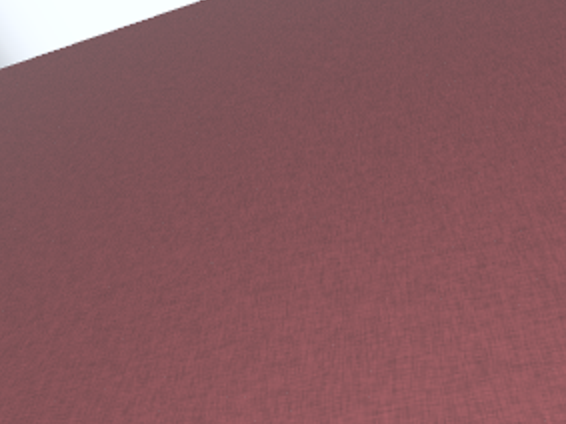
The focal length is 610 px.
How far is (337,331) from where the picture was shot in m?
1.532

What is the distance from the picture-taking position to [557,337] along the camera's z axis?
127.4 centimetres

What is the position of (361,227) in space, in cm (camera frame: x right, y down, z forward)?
(23.6, 4.7, 183.3)

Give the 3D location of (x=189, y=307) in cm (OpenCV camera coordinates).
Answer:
(-27.7, 28.5, 183.2)

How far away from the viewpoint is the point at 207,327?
1.731m

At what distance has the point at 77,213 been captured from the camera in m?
2.584

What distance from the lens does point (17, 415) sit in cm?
173.2

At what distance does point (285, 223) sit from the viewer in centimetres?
199.4

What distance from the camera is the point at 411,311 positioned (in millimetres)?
1493

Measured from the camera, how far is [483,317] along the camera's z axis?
4.571 feet

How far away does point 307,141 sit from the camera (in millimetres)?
2369

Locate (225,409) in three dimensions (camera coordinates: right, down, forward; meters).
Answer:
(-0.141, 0.480, 1.466)
